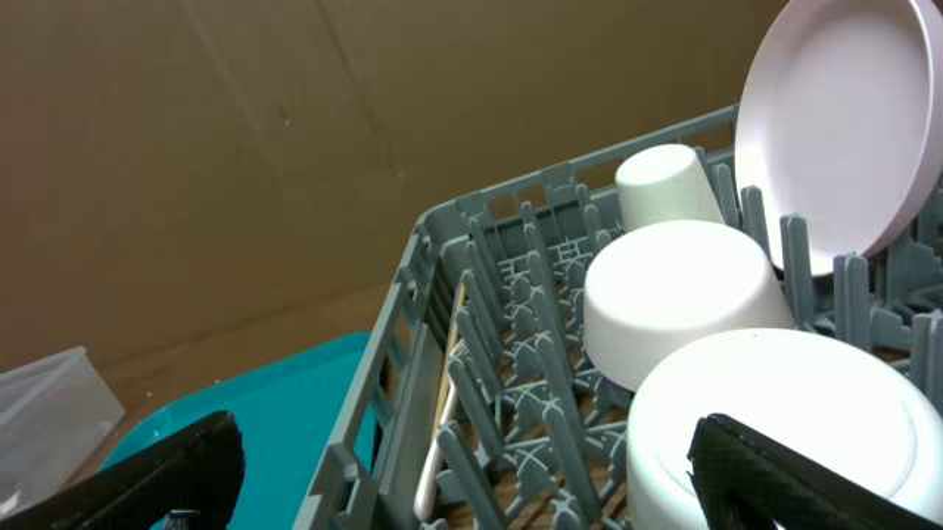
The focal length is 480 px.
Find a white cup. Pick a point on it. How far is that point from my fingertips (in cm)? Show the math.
Where the fingertips would meet: at (466, 438), depth ≈ 9.5 cm
White cup: at (682, 284), depth ≈ 25.4 cm
Ahead = object depth - fingertip depth = 25.4 - 9.5 = 15.9 cm
Right of the fingertips ≈ 11.5 cm
Down from the fingertips ≈ -2.3 cm
Straight-line distance = √(ahead² + right² + down²) = √(15.9² + 11.5² + (-2.3)²) = 19.8 cm
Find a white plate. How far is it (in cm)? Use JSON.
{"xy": [840, 125], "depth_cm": 31.5}
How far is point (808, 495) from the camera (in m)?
0.064
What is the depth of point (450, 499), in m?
0.290
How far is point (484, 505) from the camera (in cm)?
25.3
